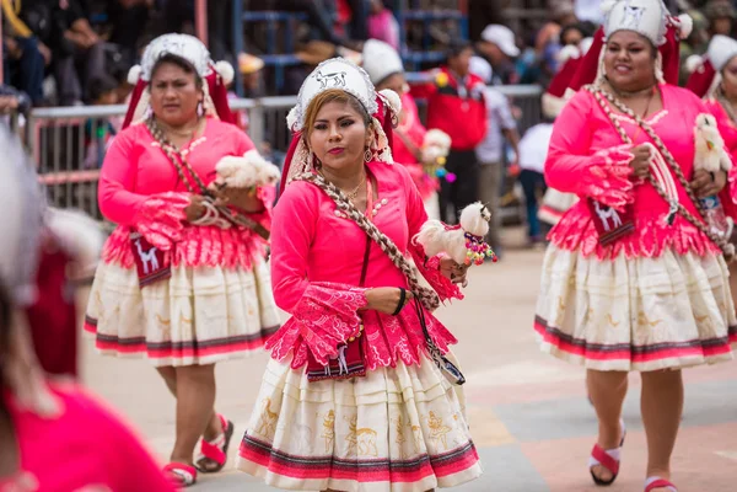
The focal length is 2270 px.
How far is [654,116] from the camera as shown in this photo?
8860mm

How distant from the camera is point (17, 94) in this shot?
1605 centimetres

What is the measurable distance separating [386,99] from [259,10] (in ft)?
52.8

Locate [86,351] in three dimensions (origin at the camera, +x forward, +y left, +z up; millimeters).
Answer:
(14163, 1755, -654)

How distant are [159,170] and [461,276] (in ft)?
8.26

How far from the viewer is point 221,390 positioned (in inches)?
502

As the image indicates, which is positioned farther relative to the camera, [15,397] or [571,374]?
[571,374]

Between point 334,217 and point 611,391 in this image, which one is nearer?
point 334,217

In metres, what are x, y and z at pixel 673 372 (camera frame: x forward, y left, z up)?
(8.87, -1.19, -0.49)

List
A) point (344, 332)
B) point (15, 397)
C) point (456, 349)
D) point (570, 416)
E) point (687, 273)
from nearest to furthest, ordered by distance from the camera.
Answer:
1. point (15, 397)
2. point (344, 332)
3. point (687, 273)
4. point (570, 416)
5. point (456, 349)

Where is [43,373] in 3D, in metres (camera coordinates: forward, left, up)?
(3.36, 0.48, -0.19)

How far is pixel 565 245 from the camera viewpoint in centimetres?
900

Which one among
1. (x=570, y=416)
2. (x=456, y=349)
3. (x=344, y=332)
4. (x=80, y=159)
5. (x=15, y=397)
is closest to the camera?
(x=15, y=397)

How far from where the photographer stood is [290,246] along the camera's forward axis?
22.7 ft

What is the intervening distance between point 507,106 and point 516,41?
21.8ft

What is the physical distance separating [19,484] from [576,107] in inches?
230

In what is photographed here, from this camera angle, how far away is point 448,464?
22.8 ft

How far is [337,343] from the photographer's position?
269 inches

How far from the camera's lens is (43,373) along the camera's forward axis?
132 inches

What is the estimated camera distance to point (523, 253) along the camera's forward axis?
22.4m

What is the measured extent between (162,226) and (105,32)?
11891 millimetres

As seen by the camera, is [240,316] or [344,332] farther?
[240,316]

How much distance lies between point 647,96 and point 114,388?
489 cm
